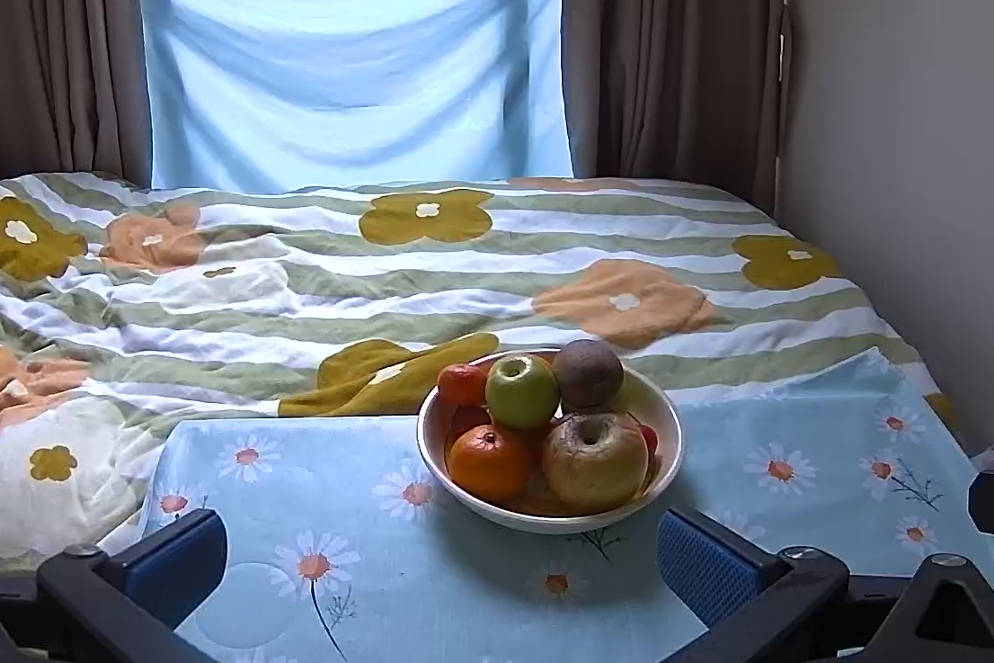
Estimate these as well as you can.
Input: If the white bowl @ (x=663, y=459) were pushed a little toward the right edge of the frame, would it get farther from the centre?
Output: yes
Input: To centre the white bowl @ (x=663, y=459) in the frame, would a left or right pan of the camera help?
Output: right
